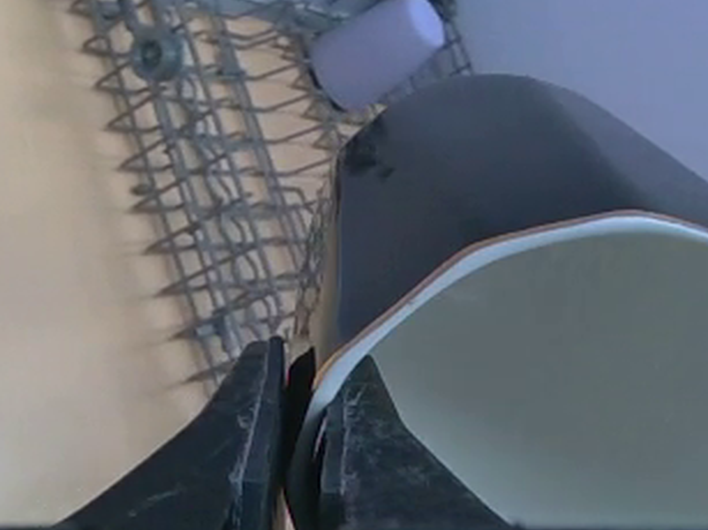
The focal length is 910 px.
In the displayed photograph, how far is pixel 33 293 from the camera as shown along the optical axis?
0.495 m

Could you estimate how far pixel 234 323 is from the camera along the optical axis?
2.000ft

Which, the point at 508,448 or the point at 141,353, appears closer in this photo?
the point at 508,448

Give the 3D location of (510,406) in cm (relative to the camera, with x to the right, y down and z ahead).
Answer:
(3.0, 2.7, 17.2)

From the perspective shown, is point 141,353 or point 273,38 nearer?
point 141,353

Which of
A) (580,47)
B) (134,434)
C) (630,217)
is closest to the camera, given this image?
(630,217)

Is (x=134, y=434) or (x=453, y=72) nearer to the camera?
(x=134, y=434)

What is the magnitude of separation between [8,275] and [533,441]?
0.387m

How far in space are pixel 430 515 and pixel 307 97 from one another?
0.756m

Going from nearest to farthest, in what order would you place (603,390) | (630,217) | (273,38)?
1. (630,217)
2. (603,390)
3. (273,38)

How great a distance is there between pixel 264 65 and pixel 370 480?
28.11 inches

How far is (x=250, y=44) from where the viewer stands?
30.05 inches

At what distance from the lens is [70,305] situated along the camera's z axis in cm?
51.4

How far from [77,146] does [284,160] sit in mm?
218

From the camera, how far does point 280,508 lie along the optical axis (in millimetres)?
113

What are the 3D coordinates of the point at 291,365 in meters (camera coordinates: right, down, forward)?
(-0.009, 0.015, 0.133)

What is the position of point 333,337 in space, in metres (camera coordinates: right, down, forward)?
(-0.003, 0.009, 0.117)

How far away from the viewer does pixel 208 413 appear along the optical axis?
4.36 inches

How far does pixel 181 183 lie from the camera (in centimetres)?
56.1

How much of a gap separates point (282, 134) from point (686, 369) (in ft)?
2.073

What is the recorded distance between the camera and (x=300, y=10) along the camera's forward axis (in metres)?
0.852

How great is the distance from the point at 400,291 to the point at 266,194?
60.1cm

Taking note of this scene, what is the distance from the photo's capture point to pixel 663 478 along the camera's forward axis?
0.154m
